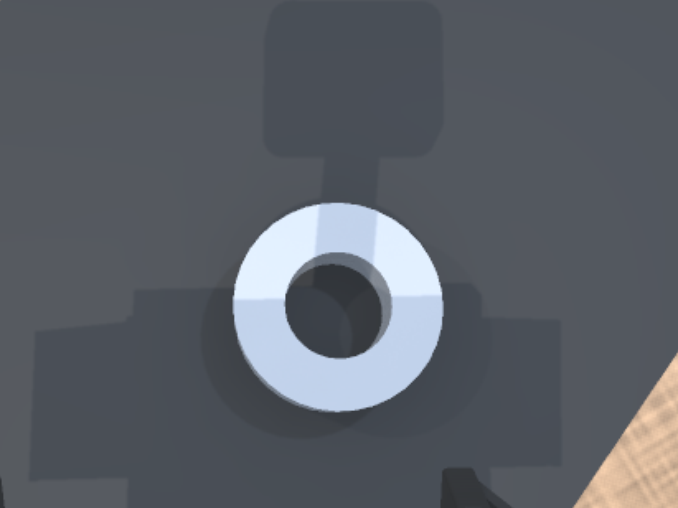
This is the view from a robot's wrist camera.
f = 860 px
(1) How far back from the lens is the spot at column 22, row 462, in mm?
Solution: 253 mm.
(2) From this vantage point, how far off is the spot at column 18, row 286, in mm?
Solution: 264 mm.
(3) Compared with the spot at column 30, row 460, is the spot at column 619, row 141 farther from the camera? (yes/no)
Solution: Yes.
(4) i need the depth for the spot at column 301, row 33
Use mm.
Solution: 291 mm.
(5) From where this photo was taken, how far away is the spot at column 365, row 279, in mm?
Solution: 276 mm.
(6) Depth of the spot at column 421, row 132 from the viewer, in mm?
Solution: 288 mm.
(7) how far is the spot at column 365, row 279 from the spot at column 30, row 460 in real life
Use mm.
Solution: 118 mm.
